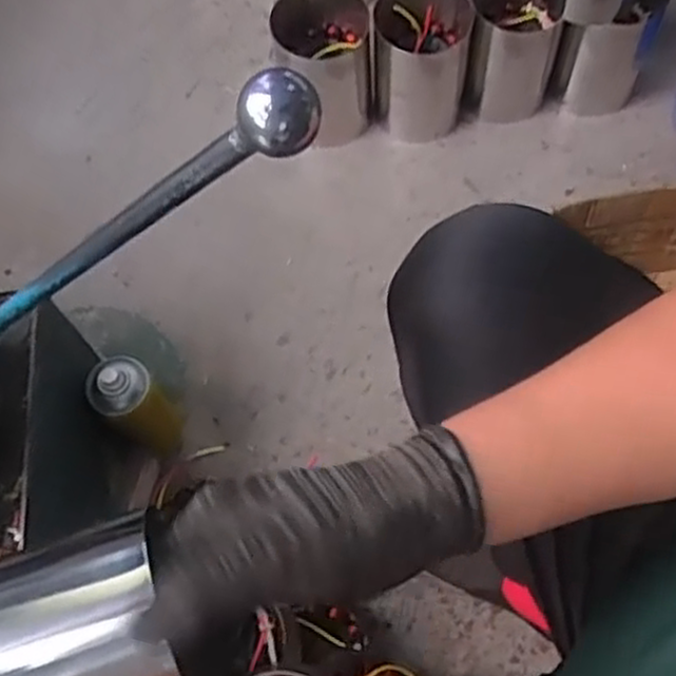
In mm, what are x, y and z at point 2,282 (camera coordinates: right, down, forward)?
(-431, -69, 1060)

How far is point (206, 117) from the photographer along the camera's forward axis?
1.07m

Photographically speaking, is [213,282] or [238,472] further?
[213,282]

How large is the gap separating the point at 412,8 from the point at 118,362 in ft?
1.91

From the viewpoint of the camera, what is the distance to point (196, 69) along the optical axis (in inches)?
46.33

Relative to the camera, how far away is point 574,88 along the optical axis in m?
1.13

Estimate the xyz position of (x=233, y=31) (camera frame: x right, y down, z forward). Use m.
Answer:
(-0.150, -0.445, 1.218)

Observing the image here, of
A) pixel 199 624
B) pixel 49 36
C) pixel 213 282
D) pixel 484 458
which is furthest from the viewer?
pixel 49 36

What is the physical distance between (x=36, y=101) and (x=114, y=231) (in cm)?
92.1

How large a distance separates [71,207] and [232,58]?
1.030ft

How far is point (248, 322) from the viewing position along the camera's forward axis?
1.00 m

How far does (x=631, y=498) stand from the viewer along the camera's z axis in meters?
0.38

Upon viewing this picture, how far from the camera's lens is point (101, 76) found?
115.4 cm

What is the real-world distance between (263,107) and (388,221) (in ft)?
2.59

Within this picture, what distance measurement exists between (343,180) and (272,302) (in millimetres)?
196

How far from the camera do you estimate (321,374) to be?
964 mm

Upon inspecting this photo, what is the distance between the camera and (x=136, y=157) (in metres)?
1.10

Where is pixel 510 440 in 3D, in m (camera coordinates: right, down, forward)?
(0.079, 0.047, 0.358)

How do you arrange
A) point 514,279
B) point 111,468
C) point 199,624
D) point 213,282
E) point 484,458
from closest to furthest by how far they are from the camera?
1. point 199,624
2. point 484,458
3. point 514,279
4. point 111,468
5. point 213,282

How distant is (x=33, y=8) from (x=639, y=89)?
2.942 ft

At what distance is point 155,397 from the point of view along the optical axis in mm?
919

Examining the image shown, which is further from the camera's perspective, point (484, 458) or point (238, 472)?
point (238, 472)

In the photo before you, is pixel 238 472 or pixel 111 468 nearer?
pixel 111 468
